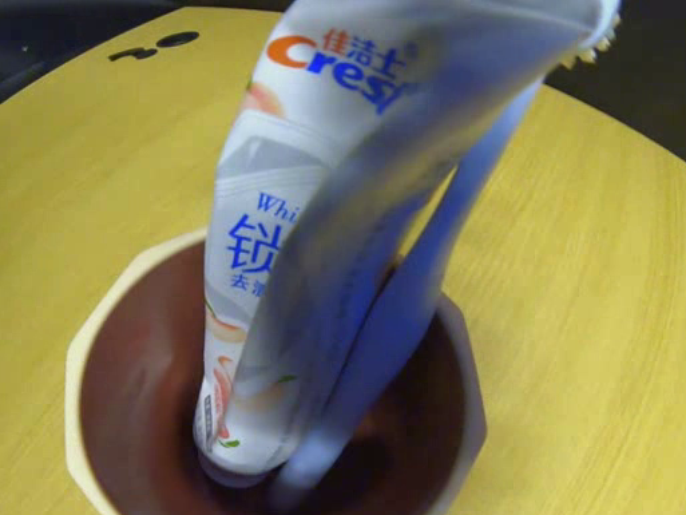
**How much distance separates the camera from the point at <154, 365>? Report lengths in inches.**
Roughly 3.5 in.

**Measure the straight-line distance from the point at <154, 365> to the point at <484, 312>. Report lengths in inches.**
Just about 6.9 in.

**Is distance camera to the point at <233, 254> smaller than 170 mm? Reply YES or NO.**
YES

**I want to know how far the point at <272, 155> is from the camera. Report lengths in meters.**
It's about 0.063 m away.

